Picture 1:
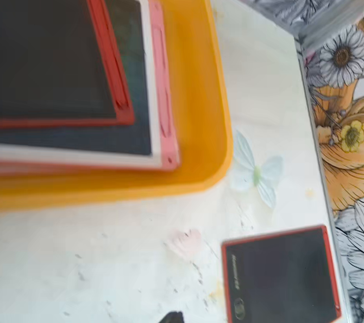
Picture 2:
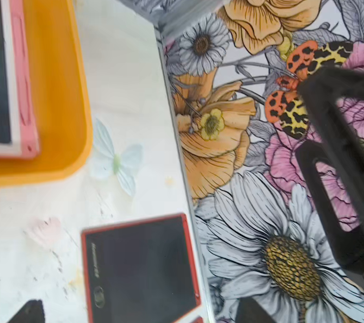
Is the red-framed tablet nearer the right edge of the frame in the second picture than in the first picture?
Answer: no
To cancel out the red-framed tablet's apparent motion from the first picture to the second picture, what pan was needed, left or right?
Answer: left
